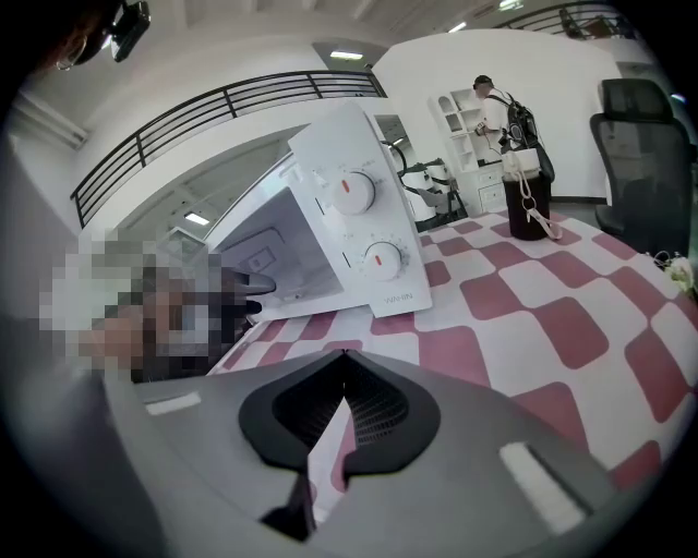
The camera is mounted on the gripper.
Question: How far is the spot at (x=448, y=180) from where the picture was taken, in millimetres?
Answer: About 2174 mm.

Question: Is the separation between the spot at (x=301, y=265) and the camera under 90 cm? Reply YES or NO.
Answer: YES.

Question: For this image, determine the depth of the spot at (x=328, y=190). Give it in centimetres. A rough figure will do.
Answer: About 15 cm.

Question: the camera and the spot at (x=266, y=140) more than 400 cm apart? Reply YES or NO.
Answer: NO.

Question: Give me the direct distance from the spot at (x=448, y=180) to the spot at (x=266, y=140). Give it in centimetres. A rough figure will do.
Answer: About 295 cm.

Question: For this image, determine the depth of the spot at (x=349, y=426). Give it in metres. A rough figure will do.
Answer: About 0.12 m.

